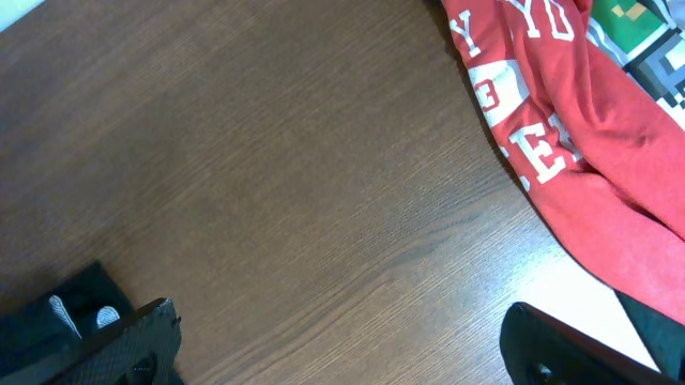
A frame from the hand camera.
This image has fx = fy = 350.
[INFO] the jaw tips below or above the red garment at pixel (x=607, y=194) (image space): below
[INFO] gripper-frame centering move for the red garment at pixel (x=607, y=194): right by 9.0 inches; down by 2.1 inches
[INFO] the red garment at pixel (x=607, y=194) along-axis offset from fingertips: 7.8 inches
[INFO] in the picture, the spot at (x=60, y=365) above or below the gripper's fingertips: below
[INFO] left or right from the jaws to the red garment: right
